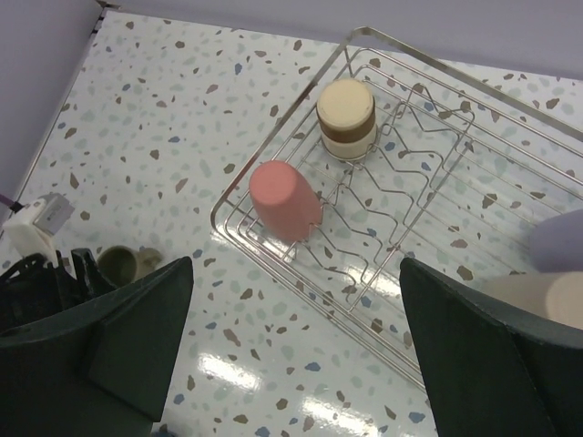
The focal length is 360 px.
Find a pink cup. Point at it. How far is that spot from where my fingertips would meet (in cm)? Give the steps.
Where the fingertips would meet: at (295, 267), depth ≈ 14.9 cm
Pink cup: at (284, 201), depth ≈ 37.1 cm
Ahead = object depth − fingertip depth = 37.1 − 14.9 = 22.2 cm
Right of the fingertips ≈ -1.3 cm
Down from the fingertips ≈ -4.1 cm
Straight-line distance = √(ahead² + right² + down²) = √(22.2² + (-1.3)² + (-4.1)²) = 22.6 cm
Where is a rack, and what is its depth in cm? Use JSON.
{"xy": [301, 287], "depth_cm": 48.4}
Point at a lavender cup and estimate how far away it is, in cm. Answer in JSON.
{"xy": [557, 238], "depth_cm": 36.7}
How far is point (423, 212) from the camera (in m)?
0.48
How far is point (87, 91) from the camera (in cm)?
62.0
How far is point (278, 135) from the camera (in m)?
0.54
